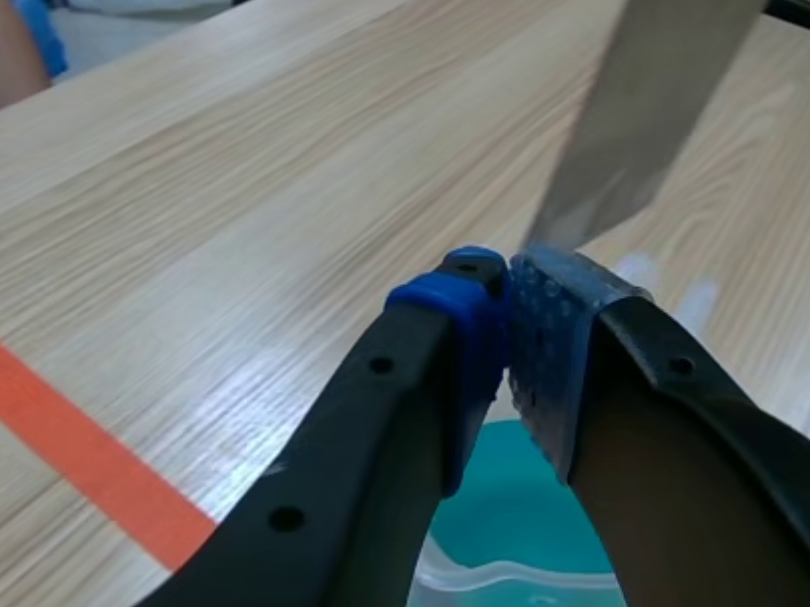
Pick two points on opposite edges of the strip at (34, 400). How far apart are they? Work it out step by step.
True span ≈ 1.9 cm
Edges: (10, 428), (48, 385)
Apparent span = sqrt((48 - 10)^2 + (428 - 385)^2) = 57 px
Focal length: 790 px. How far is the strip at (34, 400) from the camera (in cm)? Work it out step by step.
Distance = focal length * true span / apparent span = 790 * 1.9 / 57 = 26.3 cm
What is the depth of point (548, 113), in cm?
45.4
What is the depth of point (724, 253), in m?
0.38
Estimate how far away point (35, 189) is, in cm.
36.4
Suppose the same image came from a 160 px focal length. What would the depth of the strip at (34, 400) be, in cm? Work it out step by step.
Distance = focal length * true span / apparent span = 160 * 1.9 / 57 = 5.3 cm
